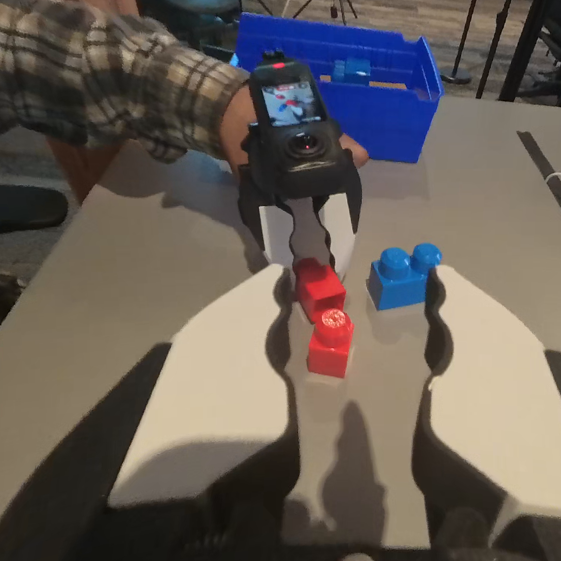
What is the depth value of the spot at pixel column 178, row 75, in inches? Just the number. 14.6
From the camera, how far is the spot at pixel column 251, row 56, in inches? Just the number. 26.8
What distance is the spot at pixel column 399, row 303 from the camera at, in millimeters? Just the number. 381
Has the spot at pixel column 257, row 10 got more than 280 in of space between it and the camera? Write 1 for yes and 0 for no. 0
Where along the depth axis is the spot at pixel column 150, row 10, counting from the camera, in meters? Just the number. 2.332
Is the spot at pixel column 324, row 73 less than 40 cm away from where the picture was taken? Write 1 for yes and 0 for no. 0
